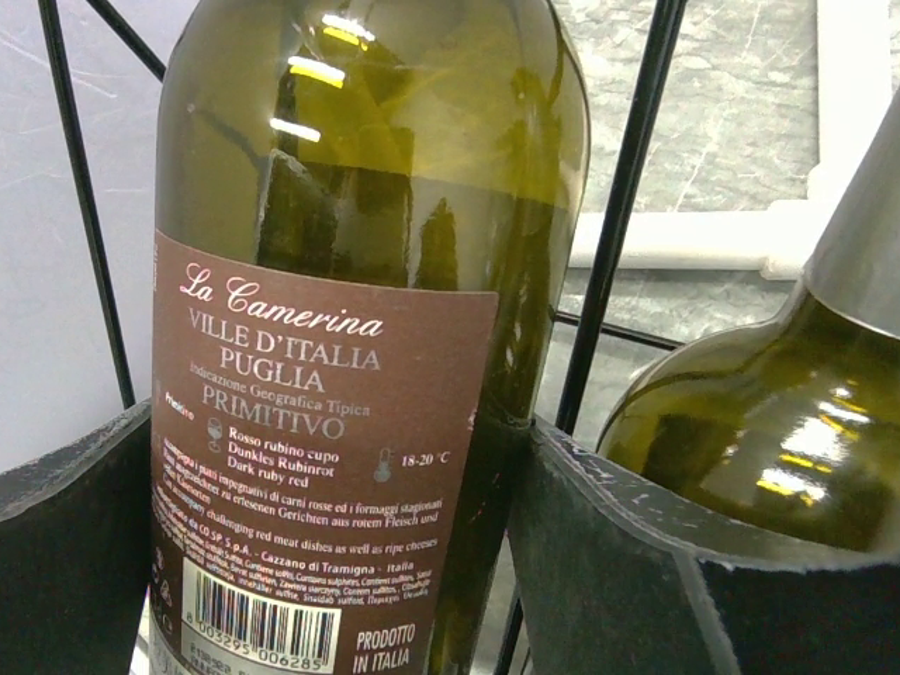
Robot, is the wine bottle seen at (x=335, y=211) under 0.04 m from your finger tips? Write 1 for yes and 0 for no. 0
